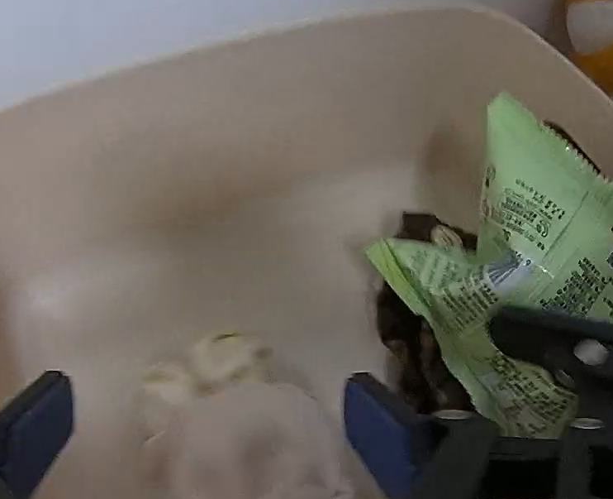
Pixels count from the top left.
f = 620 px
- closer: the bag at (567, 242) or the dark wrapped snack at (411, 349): bag
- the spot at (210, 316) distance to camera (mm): 283
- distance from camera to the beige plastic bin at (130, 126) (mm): 230
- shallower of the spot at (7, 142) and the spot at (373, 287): spot at (7, 142)
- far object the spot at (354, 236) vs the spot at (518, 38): spot at (354, 236)
